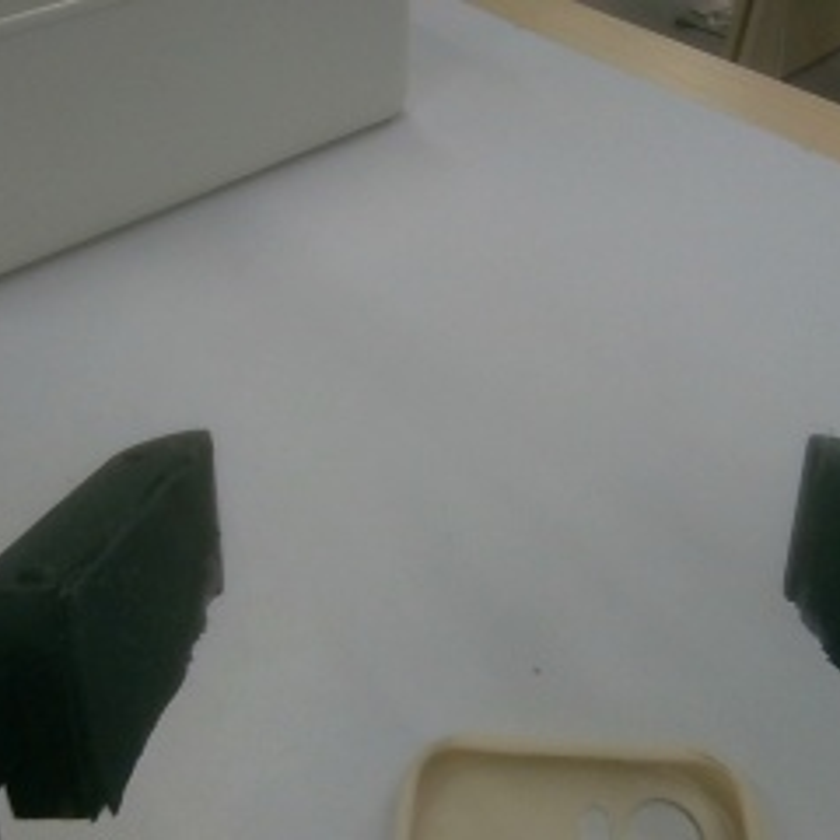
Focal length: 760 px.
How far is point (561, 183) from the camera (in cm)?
34.3
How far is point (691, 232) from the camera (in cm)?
31.7
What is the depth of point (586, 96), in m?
0.394
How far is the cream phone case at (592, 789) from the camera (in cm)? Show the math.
Actual size ≈ 7.9 cm
Edges: (404, 789), (747, 789)
Size in the image = 747 - 404 = 343 px
Depth = focal length · actual size / size in the image = 760 · 7.9 / 343 = 17.5 cm
